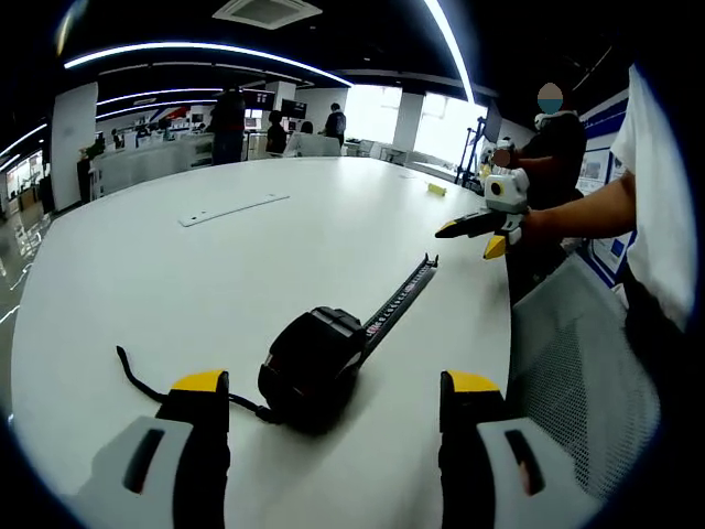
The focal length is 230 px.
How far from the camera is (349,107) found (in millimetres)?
5403

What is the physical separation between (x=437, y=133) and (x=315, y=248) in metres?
5.730

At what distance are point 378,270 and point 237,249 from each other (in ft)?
0.741

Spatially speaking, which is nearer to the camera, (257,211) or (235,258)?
(235,258)

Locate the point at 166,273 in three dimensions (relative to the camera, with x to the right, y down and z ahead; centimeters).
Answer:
(-25.4, 0.7, 26.0)

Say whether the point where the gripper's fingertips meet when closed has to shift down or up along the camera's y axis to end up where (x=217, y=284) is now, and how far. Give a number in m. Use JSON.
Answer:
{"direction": "up", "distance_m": 0.038}

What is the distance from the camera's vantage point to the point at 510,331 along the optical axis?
0.280 m

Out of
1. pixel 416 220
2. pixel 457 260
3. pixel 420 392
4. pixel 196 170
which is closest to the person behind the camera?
pixel 420 392

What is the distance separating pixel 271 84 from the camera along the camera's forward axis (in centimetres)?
504.0

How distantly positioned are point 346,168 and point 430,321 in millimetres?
1091

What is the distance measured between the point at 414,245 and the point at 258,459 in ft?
1.464

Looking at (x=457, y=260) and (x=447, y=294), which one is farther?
(x=457, y=260)

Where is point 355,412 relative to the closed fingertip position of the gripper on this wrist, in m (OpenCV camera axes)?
(0.005, 0.062, 0.054)

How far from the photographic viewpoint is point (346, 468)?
12.5 centimetres

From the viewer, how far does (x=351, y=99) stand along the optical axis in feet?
17.327

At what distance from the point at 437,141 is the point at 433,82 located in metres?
1.649

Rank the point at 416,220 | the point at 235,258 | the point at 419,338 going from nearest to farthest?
1. the point at 419,338
2. the point at 235,258
3. the point at 416,220

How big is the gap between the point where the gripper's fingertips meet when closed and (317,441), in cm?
8.3

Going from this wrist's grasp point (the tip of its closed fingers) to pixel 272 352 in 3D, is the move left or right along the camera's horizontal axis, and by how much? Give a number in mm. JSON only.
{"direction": "left", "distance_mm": 47}

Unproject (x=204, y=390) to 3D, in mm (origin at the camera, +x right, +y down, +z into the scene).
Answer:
(-62, 54, 79)

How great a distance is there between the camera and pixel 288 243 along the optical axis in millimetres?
384

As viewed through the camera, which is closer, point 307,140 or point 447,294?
point 447,294

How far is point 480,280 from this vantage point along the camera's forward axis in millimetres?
392

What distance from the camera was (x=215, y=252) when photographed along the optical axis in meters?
0.323

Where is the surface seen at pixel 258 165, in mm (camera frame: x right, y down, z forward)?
(-397, -473, 936)

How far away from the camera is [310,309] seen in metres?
0.265

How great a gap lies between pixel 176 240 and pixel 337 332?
14.30 inches
